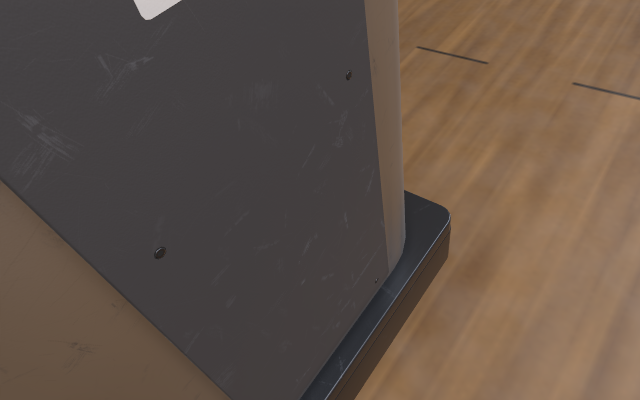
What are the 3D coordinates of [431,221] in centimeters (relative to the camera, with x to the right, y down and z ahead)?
(9.8, 1.9, 38.6)

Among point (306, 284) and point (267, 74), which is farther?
point (306, 284)

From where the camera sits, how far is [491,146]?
0.644 m

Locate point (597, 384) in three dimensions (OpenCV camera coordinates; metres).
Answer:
(0.266, 0.177, 0.422)

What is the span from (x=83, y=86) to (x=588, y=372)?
1.624 feet

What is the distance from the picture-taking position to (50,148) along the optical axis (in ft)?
0.350

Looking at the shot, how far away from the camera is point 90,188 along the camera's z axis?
0.119 meters

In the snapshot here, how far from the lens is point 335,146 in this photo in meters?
0.211

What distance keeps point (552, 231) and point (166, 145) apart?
52.4 centimetres

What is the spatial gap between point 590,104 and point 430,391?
1.650ft

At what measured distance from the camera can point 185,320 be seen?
0.565 feet

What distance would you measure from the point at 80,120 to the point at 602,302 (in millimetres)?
528

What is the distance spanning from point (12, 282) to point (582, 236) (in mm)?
570

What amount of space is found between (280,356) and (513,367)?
0.989 feet

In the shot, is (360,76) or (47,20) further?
(360,76)

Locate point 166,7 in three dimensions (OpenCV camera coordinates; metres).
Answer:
(-0.040, -0.051, 0.116)

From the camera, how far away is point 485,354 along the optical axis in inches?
17.97

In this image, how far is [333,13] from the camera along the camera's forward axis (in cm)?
17.1

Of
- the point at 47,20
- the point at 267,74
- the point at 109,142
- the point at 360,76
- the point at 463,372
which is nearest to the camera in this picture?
the point at 47,20

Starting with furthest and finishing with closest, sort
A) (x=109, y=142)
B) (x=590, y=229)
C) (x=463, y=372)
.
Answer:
(x=590, y=229)
(x=463, y=372)
(x=109, y=142)

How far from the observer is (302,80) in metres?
0.172

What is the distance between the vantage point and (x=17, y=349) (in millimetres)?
126

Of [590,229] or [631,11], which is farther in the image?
[631,11]
